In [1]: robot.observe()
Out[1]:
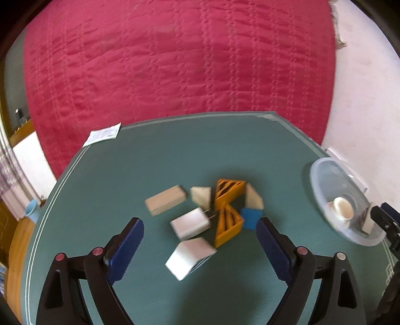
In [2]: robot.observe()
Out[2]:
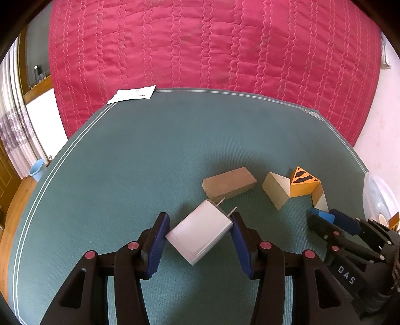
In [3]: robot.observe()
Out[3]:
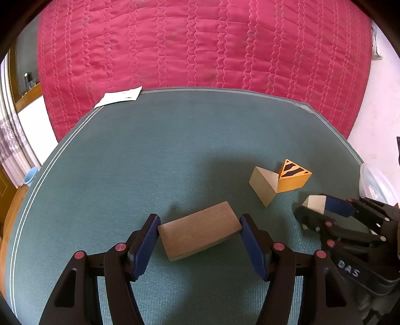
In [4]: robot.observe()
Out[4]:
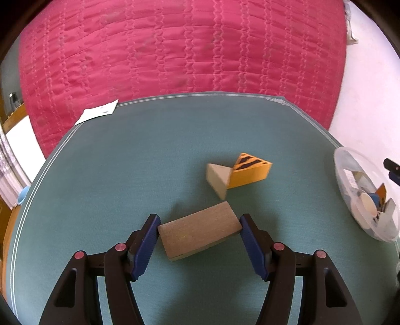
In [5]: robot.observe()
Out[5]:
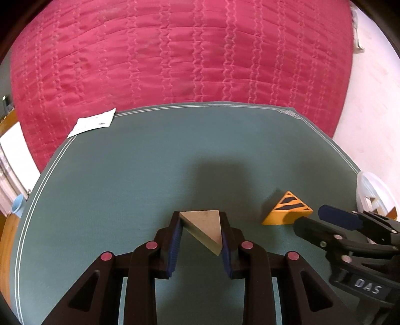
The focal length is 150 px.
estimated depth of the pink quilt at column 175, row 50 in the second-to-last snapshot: 36.1 cm
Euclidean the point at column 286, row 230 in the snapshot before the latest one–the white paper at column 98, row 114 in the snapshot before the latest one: 51.9 cm
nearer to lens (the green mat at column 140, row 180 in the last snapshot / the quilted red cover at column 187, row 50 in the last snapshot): the green mat
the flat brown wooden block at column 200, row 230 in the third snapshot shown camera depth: 10.5 cm
